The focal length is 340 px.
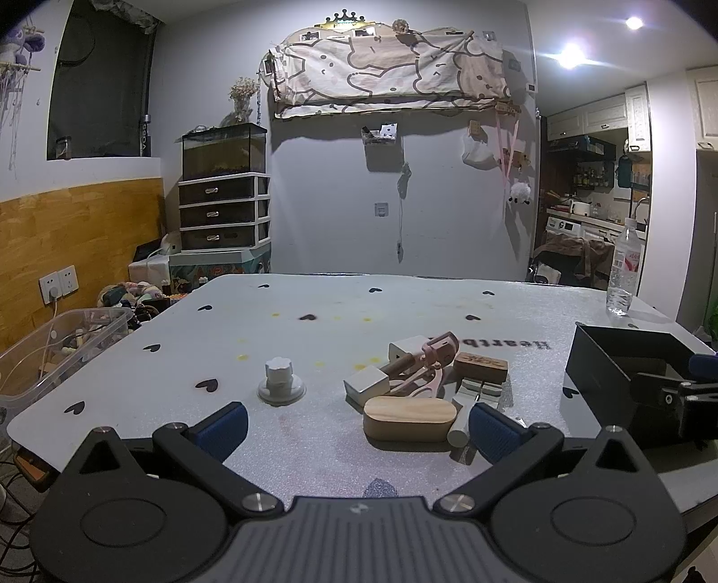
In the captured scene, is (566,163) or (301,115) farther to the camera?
(566,163)

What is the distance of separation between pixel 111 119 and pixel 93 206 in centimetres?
43.6

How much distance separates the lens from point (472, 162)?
1168 millimetres

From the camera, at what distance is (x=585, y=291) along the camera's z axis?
74.1 centimetres

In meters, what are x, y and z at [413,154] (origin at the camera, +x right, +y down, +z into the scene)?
(0.217, -0.678, 1.184)

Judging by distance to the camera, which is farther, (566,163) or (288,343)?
(566,163)

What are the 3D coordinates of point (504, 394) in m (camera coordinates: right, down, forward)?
(0.168, 0.078, 0.356)

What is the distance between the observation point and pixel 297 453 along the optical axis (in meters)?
0.274

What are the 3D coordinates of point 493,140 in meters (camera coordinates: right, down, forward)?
(0.543, -0.748, 1.112)

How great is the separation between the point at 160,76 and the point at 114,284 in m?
1.039

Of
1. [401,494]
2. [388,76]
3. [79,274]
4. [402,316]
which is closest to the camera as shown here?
[401,494]

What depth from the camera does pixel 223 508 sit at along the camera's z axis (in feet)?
0.197

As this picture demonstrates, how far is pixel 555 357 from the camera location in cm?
43.1

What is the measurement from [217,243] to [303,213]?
37.5cm

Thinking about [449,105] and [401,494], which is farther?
[449,105]

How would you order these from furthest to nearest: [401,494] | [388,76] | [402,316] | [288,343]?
[388,76] > [402,316] > [288,343] > [401,494]

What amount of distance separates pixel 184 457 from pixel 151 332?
1.705 feet

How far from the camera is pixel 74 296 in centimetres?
82.2

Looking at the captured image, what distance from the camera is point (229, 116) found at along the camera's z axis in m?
1.140

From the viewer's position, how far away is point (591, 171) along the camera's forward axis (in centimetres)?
249.8

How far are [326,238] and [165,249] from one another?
694mm

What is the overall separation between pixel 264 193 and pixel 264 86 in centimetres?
49.2

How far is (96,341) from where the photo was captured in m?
0.468
